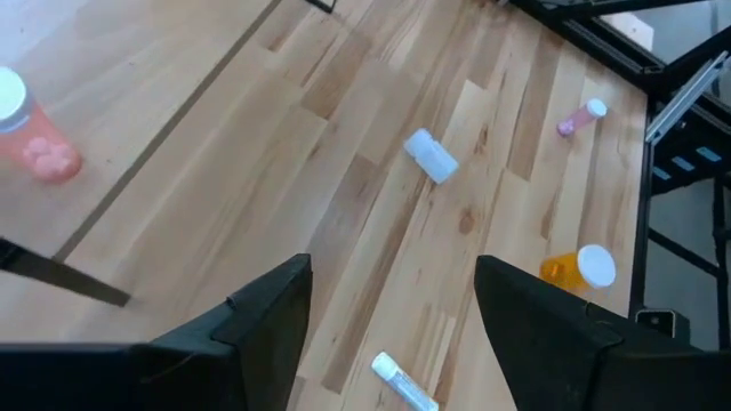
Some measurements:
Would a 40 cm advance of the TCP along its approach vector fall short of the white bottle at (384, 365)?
No.

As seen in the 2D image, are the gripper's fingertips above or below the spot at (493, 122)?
Below.

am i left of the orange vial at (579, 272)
Yes.

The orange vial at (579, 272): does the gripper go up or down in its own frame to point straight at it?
Down.

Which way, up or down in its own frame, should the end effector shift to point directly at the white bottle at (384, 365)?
Down.

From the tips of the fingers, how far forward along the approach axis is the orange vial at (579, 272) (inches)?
Approx. 9.8 in.

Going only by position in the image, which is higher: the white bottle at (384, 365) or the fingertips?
The fingertips.

